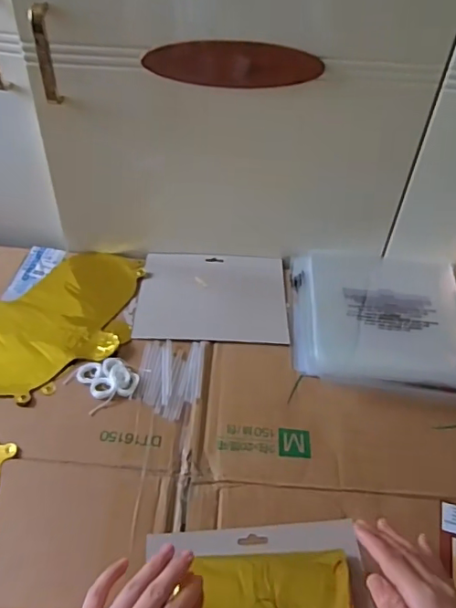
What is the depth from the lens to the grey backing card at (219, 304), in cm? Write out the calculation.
Opposite edges: (136, 298), (286, 304)
Physical size across the line of sight ≈ 19.8 cm
Size in the image = √((286 - 136)² + (304 - 298)²) = 150 px
Focal length ≈ 530 px
Depth = focal length · physical size / size in the image = 530 · 19.8 / 150 = 70.0 cm
